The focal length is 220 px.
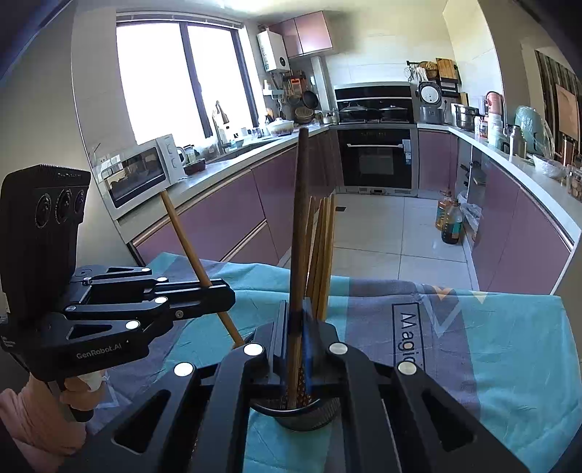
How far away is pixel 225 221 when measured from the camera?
1.020m

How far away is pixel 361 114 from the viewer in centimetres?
200.4

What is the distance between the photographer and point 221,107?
4.027 ft

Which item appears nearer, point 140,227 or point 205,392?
point 205,392

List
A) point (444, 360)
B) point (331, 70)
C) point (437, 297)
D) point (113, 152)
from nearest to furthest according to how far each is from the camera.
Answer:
1. point (444, 360)
2. point (437, 297)
3. point (113, 152)
4. point (331, 70)

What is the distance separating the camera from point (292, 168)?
5.120 feet

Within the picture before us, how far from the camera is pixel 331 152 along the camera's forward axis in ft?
7.427

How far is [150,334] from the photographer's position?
7.9 centimetres

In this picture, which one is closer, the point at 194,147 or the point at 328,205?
the point at 328,205

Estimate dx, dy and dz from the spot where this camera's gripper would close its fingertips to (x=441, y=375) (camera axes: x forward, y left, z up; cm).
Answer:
(5.6, -17.1, -10.4)

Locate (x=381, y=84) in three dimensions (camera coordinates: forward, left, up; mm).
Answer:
(1862, -1019, 1918)

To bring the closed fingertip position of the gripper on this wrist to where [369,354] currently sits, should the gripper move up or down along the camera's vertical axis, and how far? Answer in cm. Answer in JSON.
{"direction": "down", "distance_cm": 8.6}

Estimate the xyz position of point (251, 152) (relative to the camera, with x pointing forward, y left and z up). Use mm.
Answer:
(1253, 248, 612)

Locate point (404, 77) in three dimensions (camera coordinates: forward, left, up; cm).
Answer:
(176.3, -131.9, 204.7)

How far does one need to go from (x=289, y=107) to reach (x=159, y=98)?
165.2 centimetres

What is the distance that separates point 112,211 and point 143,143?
32.4 cm

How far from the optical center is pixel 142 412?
0.140 feet

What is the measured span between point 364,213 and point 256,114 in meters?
1.576

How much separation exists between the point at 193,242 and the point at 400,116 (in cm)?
228.5

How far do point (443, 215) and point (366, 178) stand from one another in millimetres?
1046

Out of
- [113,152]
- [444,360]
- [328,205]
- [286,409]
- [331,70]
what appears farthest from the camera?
[331,70]

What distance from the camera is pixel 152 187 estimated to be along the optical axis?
830mm

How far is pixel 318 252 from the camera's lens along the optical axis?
16.9 centimetres

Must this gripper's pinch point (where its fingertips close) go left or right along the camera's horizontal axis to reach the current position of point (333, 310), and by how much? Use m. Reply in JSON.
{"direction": "right", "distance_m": 0.057}

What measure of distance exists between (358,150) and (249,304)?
2.269 meters

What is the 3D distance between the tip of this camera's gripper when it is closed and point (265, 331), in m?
0.039

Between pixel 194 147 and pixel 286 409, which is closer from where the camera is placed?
pixel 286 409
